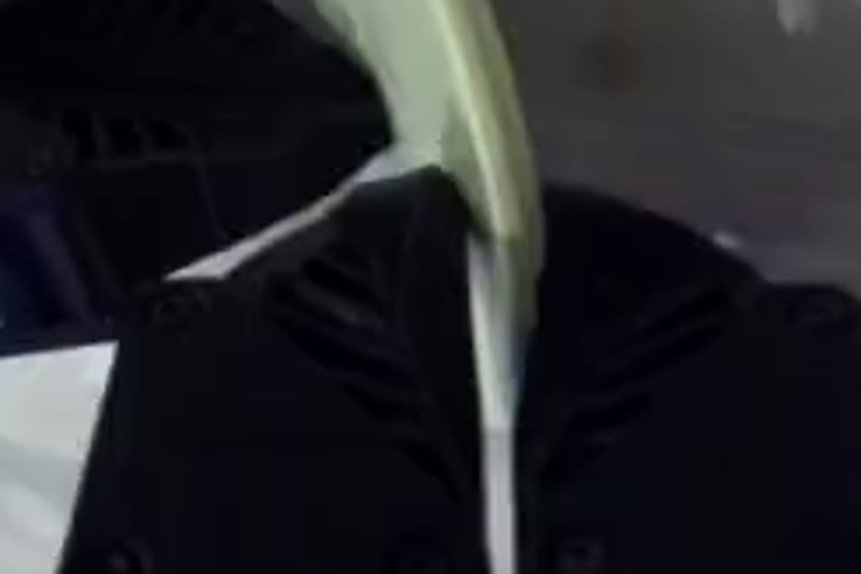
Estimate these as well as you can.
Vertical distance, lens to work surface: 193 mm.
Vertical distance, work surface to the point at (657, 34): 0 mm.
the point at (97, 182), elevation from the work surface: 71 mm.
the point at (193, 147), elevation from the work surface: 54 mm.
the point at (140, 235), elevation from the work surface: 65 mm.
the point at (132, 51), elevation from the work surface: 42 mm.
